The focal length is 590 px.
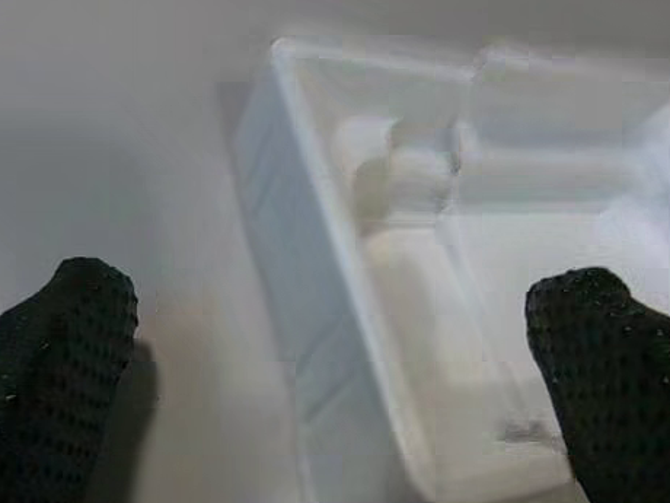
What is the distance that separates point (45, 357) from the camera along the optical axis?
0.065 m

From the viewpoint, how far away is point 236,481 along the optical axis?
105 mm

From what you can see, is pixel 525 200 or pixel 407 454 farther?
pixel 525 200

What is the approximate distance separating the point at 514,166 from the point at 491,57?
0.034 meters

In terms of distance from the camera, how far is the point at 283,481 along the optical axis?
0.356 feet

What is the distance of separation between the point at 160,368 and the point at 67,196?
0.140ft

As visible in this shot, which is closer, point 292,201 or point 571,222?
point 292,201

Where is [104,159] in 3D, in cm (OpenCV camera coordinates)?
(-5.3, -2.1, 12.9)

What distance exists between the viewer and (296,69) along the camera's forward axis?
121 mm

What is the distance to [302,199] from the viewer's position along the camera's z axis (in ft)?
0.364

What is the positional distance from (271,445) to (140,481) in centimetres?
2.5

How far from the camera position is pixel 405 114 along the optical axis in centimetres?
14.7

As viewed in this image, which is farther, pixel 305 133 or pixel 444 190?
pixel 444 190

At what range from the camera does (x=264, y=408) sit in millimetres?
114

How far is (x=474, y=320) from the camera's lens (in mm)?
152

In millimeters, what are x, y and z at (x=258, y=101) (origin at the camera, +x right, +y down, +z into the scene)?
(-17, -34, 131)

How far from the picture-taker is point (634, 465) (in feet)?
0.245

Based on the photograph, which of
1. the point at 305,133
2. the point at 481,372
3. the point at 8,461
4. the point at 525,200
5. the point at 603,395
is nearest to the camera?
the point at 8,461

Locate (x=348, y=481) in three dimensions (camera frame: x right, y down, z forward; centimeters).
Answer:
(0.2, 3.8, 9.8)

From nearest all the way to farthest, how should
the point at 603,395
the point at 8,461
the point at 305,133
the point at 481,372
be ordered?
1. the point at 8,461
2. the point at 603,395
3. the point at 305,133
4. the point at 481,372

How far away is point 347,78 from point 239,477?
0.283 feet

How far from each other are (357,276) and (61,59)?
9.9 cm

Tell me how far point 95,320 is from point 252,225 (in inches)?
2.35
